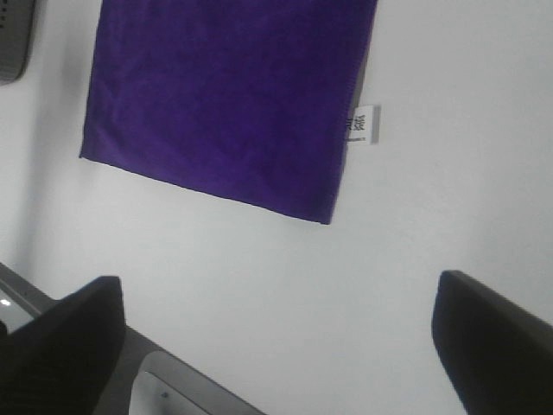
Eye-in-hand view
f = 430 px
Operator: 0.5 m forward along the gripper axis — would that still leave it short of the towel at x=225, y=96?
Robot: No.
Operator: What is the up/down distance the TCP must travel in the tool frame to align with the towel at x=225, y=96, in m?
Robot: 0.023 up
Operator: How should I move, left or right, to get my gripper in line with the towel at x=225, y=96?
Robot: left
